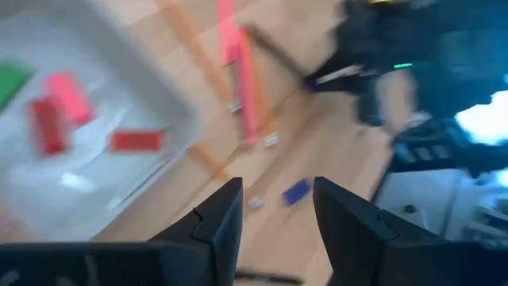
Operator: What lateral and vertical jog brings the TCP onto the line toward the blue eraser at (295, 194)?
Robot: 1.8 inches to the right; 5.2 inches down
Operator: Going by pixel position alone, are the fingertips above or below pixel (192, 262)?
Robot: Above
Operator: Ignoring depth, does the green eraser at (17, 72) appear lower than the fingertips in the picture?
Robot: No
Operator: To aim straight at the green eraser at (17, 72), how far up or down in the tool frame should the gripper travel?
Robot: 1.5 inches up
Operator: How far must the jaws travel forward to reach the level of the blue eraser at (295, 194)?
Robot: 8.7 inches
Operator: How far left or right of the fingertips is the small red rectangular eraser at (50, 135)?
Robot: 7.5 inches to the left
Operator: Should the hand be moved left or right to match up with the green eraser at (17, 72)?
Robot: Left
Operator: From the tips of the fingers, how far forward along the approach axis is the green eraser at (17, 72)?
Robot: 5.1 inches
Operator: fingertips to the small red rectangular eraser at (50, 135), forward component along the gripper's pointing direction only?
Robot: 4.6 inches
